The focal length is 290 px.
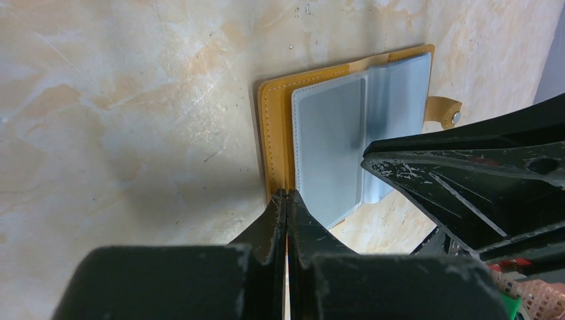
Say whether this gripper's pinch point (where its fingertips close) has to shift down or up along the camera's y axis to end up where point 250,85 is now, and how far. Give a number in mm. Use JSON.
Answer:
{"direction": "up", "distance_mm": 52}

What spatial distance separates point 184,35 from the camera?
0.10m

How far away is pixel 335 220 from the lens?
0.20 metres

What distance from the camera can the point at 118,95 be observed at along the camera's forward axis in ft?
0.31

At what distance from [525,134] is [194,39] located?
148 millimetres

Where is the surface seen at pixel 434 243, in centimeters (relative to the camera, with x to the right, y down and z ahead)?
(19.3, 10.9, 37.4)

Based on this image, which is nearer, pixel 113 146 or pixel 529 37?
pixel 113 146

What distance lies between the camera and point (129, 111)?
3.83 inches

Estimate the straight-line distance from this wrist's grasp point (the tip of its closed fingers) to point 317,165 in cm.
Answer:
2.8

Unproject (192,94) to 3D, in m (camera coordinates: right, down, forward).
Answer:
(-0.036, -0.025, 0.110)

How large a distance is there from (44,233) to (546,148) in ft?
0.62

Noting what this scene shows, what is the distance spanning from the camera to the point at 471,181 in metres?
0.15

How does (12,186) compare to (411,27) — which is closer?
(12,186)

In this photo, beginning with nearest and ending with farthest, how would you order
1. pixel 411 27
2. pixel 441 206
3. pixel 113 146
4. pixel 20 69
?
pixel 20 69
pixel 113 146
pixel 441 206
pixel 411 27

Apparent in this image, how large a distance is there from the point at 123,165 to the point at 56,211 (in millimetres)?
24

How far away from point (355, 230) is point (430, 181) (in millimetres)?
87

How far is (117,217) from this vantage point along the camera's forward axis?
0.10 metres

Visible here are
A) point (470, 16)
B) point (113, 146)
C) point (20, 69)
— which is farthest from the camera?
point (470, 16)

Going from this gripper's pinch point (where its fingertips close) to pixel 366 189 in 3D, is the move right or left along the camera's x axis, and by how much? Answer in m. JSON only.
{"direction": "right", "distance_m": 0.058}

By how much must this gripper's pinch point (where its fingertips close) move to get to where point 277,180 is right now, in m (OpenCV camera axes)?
(-0.005, -0.009, 0.001)

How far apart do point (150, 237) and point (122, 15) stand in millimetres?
81

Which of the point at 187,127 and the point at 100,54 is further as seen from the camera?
the point at 187,127

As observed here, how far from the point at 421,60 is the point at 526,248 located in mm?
132

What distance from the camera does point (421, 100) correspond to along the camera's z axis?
22.1 centimetres

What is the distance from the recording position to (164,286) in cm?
3.1

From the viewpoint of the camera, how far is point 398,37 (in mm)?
188

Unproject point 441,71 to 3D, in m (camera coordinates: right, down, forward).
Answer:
(0.131, -0.075, 0.243)
